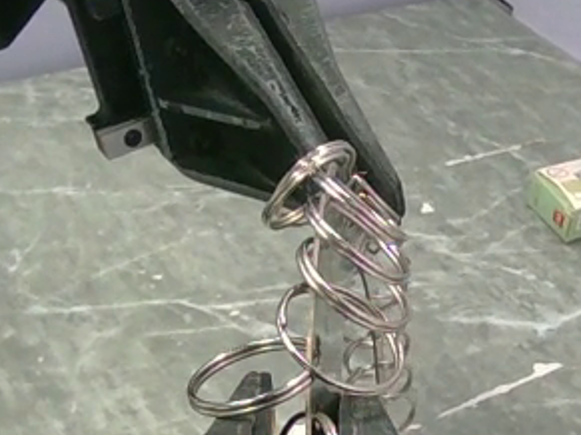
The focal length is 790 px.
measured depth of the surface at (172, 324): 0.541 metres.
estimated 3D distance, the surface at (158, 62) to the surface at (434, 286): 0.372 metres.
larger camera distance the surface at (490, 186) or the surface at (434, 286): The surface at (490, 186).
